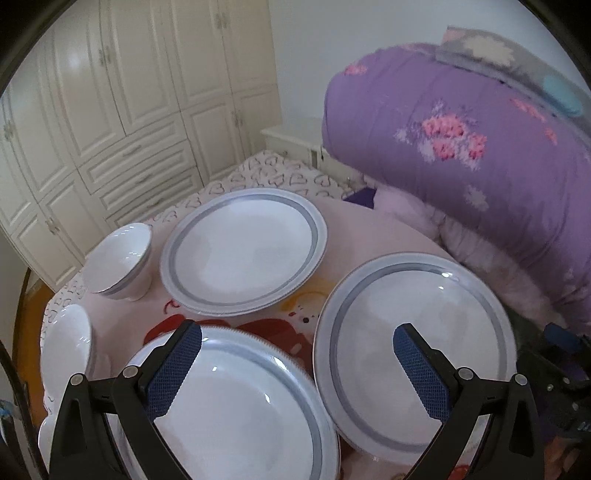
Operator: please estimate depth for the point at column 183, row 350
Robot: Around 79 mm.
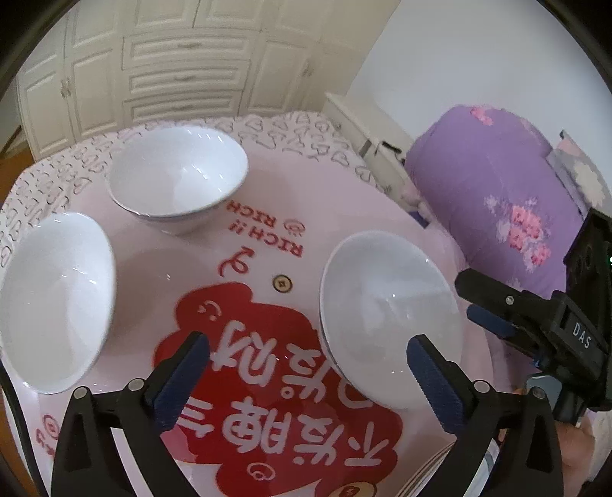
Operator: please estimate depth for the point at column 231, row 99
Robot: Around 1197 mm.
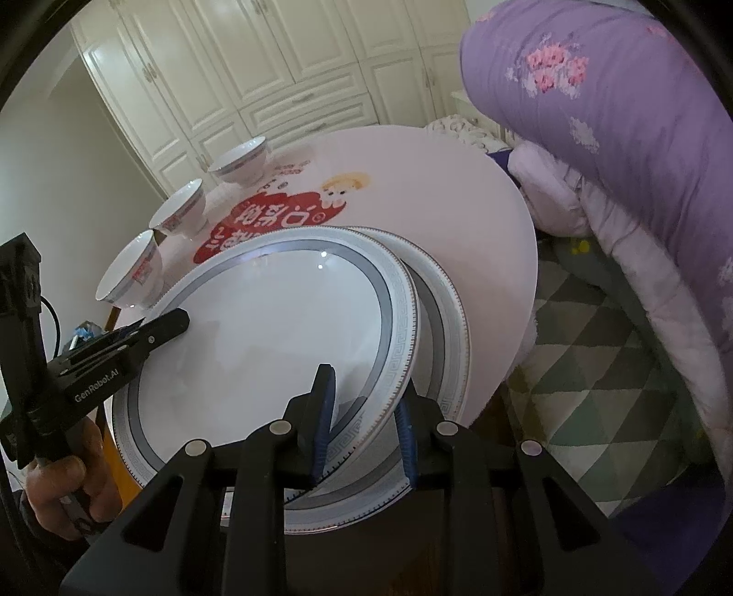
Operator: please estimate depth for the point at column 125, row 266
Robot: Around 308 mm.
